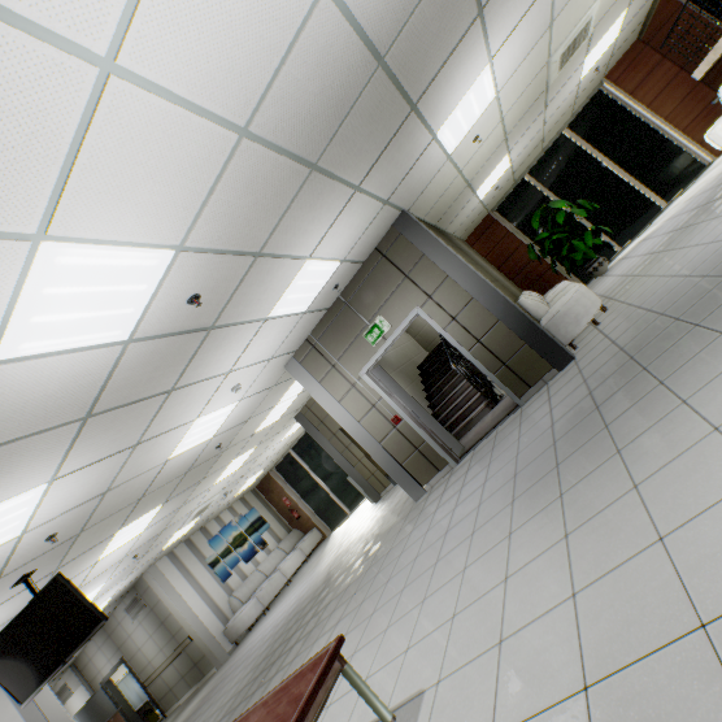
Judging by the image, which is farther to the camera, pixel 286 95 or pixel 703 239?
pixel 703 239

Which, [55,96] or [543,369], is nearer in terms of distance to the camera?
[55,96]

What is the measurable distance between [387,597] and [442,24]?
5507 mm

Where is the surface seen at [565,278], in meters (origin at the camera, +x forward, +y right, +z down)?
(11.06, 5.54, -2.25)

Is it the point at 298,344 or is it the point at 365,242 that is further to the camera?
the point at 298,344

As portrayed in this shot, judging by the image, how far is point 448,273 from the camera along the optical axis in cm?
614

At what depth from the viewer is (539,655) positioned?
1.95 meters

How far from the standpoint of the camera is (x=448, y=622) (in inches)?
114

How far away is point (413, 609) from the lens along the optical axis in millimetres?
3589

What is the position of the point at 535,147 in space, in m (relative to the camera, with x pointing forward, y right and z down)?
(9.88, 4.28, -5.25)

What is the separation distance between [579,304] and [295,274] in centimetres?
420

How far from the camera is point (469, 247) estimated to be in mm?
10973

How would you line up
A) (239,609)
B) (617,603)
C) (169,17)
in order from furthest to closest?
(239,609)
(169,17)
(617,603)

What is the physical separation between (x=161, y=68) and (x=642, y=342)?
443cm

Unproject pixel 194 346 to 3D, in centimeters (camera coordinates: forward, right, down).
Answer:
(452, -180, -17)

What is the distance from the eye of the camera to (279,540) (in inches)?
612

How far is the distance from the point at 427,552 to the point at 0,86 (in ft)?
15.5

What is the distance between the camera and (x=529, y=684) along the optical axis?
186 centimetres

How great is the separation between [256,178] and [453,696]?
11.8ft

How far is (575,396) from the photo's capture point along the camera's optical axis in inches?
173

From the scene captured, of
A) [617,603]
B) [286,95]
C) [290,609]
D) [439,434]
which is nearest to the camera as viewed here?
[617,603]

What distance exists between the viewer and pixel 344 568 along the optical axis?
307 inches

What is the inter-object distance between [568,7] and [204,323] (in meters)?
6.18
